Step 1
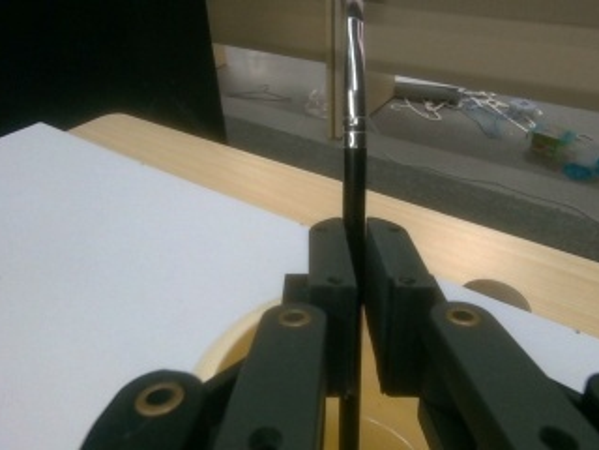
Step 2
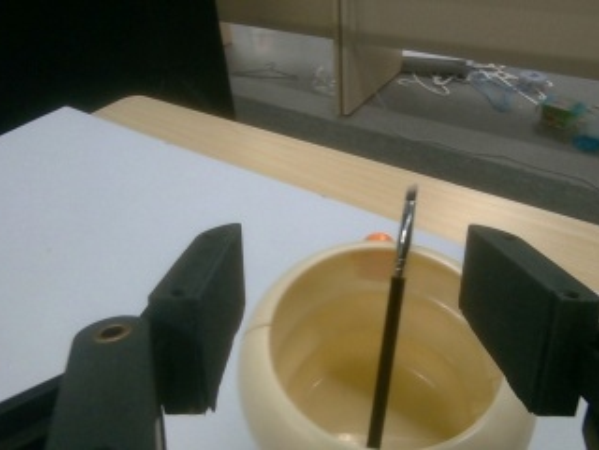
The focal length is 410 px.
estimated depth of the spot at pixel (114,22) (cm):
103.2
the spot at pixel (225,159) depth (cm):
45.4
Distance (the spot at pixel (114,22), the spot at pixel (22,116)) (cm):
32.6
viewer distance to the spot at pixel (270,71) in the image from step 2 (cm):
243.2
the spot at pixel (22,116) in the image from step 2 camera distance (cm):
91.7
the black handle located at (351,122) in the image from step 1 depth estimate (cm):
9.6
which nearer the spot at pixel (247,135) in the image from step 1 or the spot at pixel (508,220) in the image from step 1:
spot at pixel (508,220) in the image from step 1
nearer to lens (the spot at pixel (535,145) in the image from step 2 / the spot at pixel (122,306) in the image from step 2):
spot at pixel (122,306) in the image from step 2
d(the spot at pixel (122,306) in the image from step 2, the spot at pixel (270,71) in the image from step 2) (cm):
235.4
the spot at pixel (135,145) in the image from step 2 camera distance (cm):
44.9
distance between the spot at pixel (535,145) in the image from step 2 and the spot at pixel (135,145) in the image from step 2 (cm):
170.3
